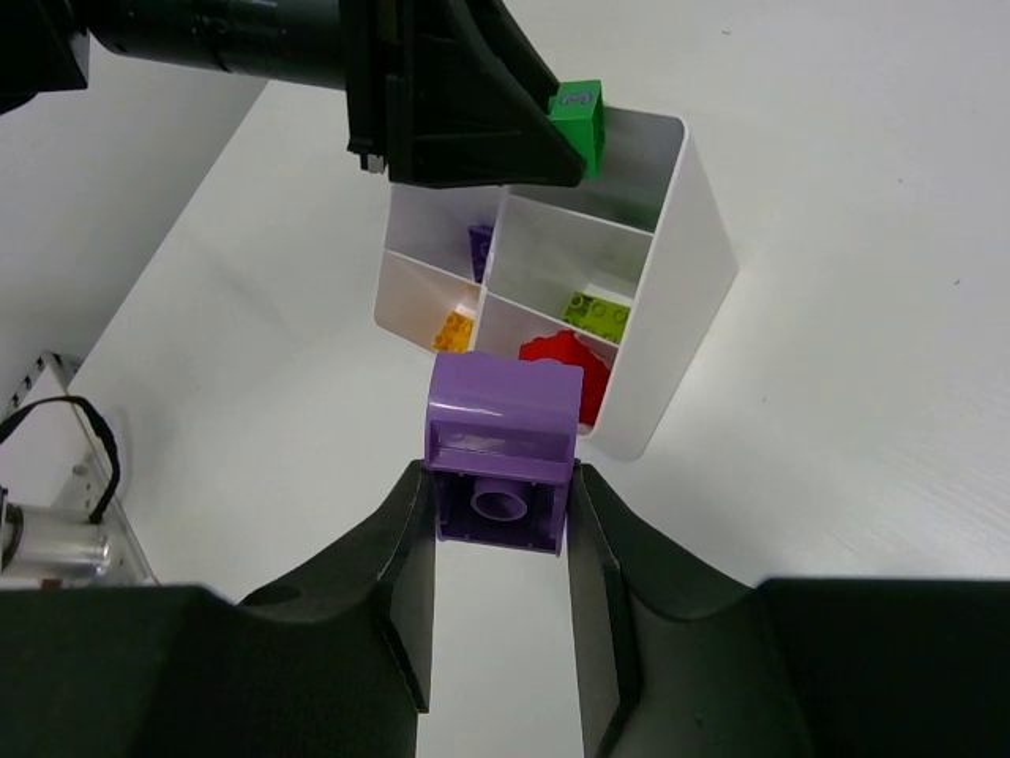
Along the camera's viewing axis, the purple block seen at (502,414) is 5 inches out.
